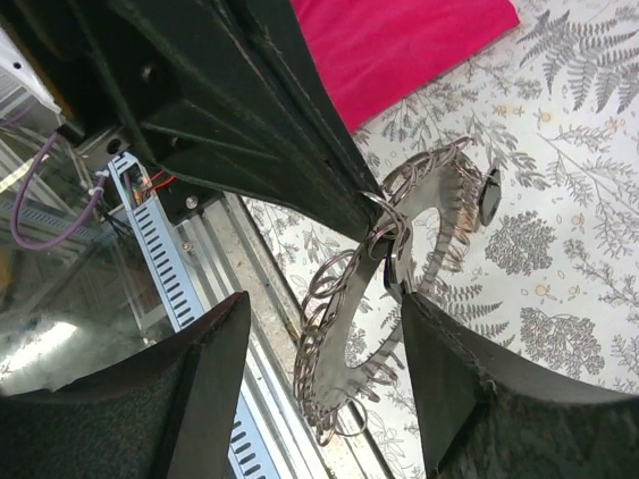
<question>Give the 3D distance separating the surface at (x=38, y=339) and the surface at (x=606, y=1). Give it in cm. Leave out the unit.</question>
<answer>72.6</answer>
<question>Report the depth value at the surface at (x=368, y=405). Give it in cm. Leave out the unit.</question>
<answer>40.3</answer>
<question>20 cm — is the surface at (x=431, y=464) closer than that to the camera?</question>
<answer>Yep.</answer>
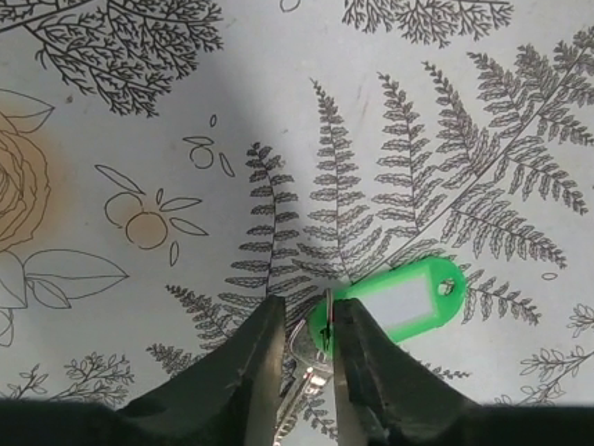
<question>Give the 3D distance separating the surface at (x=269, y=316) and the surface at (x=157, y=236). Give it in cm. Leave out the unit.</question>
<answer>4.1</answer>
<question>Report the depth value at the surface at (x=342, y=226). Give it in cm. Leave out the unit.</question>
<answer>15.1</answer>
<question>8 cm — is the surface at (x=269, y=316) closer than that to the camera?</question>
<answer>Nope.</answer>
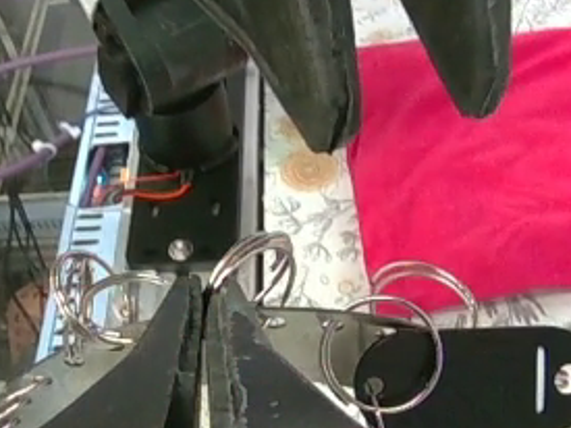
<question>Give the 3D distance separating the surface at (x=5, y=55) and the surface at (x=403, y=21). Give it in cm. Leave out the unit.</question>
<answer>32.3</answer>
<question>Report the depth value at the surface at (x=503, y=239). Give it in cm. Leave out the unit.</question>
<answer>47.0</answer>
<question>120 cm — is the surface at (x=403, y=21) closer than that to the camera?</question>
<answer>Yep.</answer>
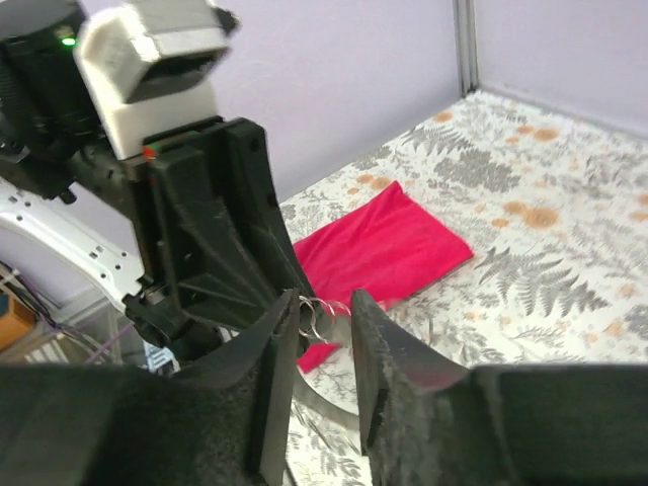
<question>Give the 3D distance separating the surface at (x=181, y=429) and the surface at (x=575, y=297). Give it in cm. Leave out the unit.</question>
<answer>53.1</answer>
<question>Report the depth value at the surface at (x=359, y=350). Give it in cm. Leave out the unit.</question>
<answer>11.7</answer>
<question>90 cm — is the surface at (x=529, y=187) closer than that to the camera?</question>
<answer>Yep.</answer>
